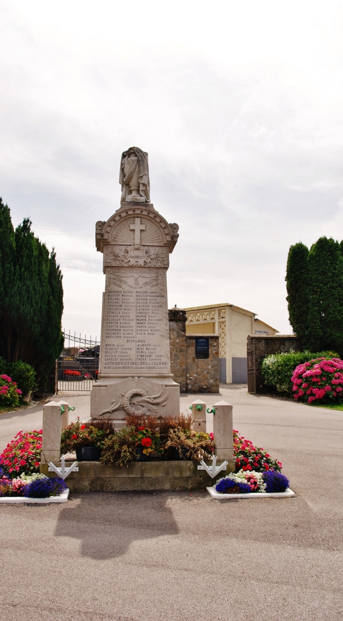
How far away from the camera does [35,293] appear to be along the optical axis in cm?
1472

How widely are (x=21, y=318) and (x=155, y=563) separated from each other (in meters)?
12.3

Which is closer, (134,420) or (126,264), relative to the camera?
(134,420)

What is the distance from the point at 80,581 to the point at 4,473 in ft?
7.72

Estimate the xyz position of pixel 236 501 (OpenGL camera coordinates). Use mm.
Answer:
(669, -1966, -4324)

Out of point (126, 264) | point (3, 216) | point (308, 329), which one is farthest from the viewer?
point (308, 329)

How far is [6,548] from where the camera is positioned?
3191 millimetres

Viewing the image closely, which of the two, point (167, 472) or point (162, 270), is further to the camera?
point (162, 270)

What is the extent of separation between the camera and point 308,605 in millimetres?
2471

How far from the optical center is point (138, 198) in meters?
6.66

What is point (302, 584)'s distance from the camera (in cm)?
271

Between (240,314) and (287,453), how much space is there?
2118 centimetres

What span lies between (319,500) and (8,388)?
10472mm

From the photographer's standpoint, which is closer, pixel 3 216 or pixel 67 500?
pixel 67 500

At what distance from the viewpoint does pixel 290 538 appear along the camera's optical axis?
3424 mm

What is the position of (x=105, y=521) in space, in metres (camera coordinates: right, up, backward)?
(-0.59, -1.88, -3.76)

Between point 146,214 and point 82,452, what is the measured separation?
359 centimetres

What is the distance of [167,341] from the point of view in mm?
6211

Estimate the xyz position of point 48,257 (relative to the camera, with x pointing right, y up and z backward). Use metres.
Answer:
(-4.88, 2.08, -16.66)

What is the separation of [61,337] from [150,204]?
437 inches

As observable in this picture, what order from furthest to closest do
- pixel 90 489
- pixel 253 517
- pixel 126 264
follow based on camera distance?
pixel 126 264
pixel 90 489
pixel 253 517

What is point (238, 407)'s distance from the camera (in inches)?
517

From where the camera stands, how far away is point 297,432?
871 centimetres
